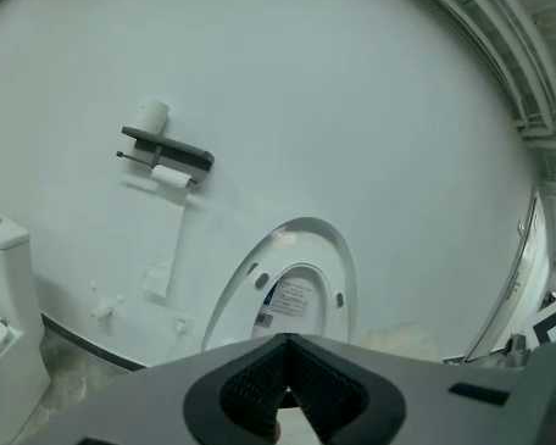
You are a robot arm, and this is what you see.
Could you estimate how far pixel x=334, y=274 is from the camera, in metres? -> 0.488
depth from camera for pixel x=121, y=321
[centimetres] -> 58.5
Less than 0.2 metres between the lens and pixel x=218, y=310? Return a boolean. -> False
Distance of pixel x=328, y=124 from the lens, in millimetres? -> 598
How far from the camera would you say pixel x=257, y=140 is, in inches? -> 22.6
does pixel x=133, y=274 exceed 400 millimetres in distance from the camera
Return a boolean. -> True
